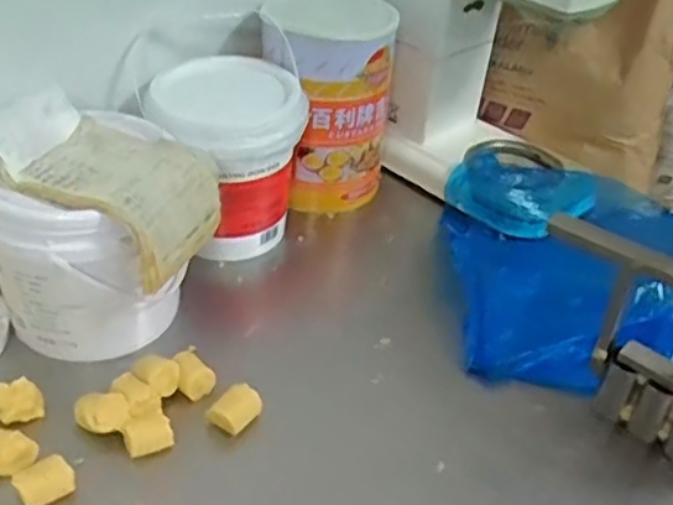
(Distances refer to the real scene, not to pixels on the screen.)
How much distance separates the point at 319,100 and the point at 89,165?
0.315 meters

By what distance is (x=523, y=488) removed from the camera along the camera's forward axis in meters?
0.724

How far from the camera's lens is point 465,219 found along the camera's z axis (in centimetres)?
106.8

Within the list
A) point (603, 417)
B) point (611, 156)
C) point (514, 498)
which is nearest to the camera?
point (514, 498)

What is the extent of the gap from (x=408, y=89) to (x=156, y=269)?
0.546 meters

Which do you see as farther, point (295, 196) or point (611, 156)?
point (611, 156)

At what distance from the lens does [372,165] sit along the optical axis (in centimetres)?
104.5

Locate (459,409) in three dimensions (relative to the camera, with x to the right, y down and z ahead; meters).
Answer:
(0.129, 0.164, 0.795)

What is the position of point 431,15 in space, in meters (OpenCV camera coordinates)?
(0.129, -0.323, 1.033)

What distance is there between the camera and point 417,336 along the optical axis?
859 millimetres

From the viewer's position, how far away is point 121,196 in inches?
26.71

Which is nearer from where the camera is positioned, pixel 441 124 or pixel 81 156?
pixel 81 156

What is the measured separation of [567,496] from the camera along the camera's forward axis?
0.720 metres

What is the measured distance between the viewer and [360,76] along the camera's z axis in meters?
0.931

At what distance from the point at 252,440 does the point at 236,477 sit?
4.1 cm

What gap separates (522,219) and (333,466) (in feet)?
1.556

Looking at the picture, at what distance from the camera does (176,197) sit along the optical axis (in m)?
0.723

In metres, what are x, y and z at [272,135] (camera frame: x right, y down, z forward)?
(-0.072, -0.133, 0.851)

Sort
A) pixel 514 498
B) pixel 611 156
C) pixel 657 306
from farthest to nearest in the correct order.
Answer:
1. pixel 611 156
2. pixel 657 306
3. pixel 514 498

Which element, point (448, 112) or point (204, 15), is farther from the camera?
point (448, 112)

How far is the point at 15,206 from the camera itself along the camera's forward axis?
0.683 metres

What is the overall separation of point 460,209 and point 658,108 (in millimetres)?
401

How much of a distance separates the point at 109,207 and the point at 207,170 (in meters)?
0.119
